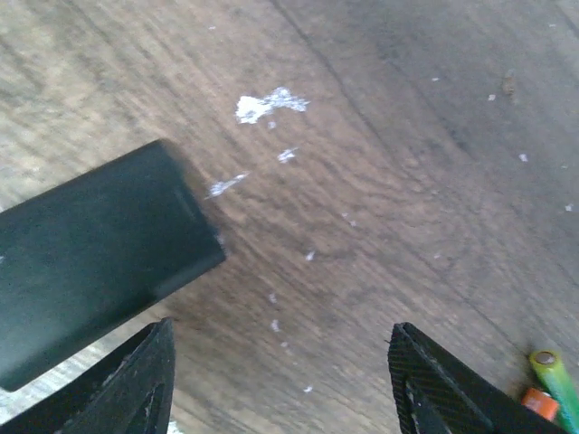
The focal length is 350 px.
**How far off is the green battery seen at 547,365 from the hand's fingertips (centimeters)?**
Estimated at 11.5cm.

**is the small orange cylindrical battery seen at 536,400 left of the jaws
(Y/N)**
N

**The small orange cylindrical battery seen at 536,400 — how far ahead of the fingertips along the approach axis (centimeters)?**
Roughly 2.5cm.

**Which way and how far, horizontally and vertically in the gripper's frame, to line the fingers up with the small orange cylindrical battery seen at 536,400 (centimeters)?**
Move 9.7cm right and 5.4cm down.

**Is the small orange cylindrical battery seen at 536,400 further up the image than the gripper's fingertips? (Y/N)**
N.

